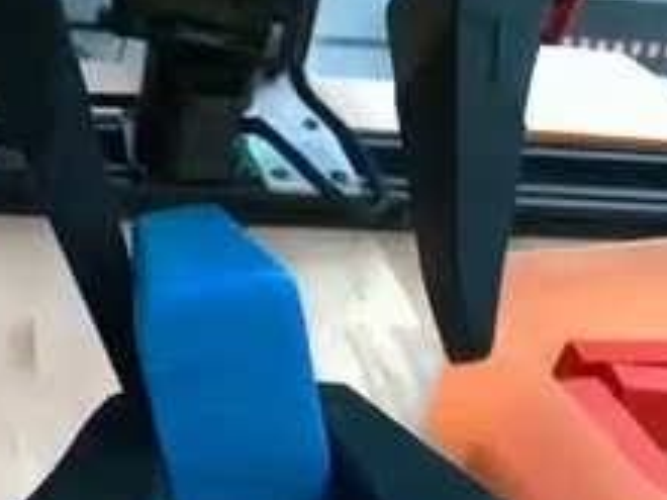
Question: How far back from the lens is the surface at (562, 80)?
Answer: Its depth is about 0.692m.

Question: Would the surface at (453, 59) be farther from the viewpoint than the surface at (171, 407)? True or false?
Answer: true

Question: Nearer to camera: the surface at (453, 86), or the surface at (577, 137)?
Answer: The surface at (453, 86) is in front.

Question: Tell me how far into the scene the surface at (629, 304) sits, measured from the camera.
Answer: It's about 0.460m away.

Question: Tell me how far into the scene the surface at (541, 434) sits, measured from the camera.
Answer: The camera is 0.354m from the surface at (541, 434).

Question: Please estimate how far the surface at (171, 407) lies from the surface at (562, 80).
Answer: Roughly 0.639m in a straight line.

